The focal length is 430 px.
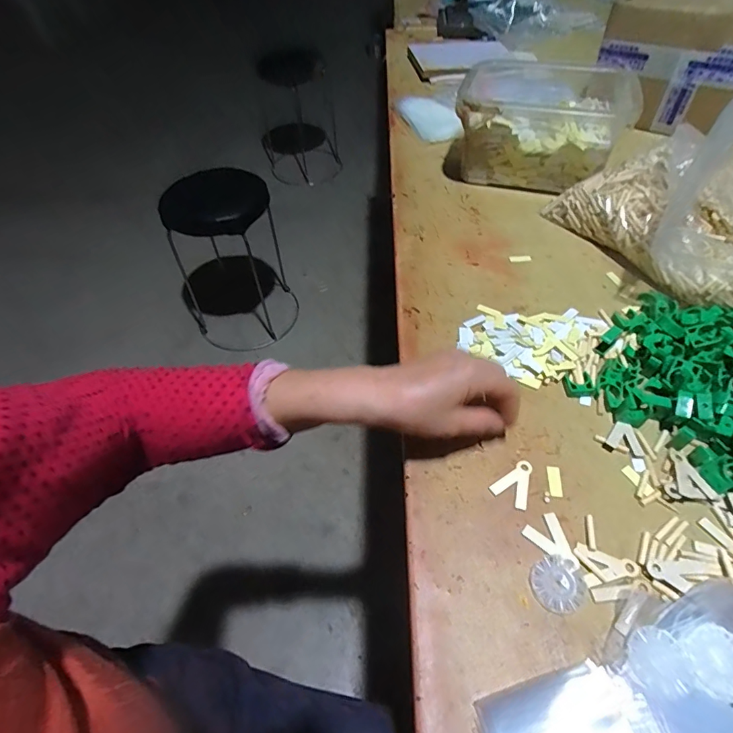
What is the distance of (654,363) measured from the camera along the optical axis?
436 millimetres

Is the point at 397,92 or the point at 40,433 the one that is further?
the point at 397,92

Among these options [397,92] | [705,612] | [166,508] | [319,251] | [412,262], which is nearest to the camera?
[705,612]

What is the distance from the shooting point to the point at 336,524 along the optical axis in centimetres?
106.3

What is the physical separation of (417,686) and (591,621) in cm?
13.4

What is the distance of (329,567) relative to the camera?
1013 mm

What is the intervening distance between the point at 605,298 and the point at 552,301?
6.4cm

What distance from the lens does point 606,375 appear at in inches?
17.18

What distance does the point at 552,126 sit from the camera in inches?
24.52

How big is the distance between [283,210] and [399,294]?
1257mm

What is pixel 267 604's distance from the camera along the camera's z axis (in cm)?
97.2

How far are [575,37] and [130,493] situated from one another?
1569mm

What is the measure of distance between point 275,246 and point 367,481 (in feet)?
2.72

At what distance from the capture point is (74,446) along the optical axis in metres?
0.26

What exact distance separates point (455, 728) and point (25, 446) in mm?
304

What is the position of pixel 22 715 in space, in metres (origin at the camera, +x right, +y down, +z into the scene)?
(-0.149, 0.151, 0.188)

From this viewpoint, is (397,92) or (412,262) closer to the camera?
(412,262)

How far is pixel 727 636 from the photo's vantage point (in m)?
0.30

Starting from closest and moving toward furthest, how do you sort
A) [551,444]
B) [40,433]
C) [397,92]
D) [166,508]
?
[40,433]
[551,444]
[397,92]
[166,508]

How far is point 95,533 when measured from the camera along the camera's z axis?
96.3 centimetres

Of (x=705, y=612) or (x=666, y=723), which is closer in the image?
(x=666, y=723)

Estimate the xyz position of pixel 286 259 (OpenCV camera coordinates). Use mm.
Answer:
(-275, -368, 1497)

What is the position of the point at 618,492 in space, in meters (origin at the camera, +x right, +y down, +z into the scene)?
(0.216, 0.108, 0.373)
